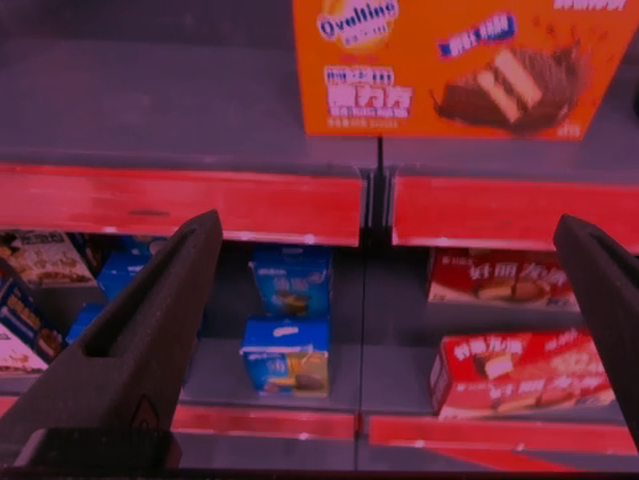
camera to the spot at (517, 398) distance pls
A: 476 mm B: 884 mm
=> A
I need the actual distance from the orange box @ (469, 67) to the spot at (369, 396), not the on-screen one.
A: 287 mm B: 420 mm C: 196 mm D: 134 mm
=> B
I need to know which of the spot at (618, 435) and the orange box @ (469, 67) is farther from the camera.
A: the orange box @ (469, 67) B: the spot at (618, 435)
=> B
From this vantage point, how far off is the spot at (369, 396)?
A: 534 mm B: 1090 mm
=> A
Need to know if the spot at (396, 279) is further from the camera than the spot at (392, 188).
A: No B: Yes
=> B
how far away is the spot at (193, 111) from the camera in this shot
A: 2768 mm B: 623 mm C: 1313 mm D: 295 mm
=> D
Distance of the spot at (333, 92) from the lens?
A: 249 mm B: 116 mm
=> A
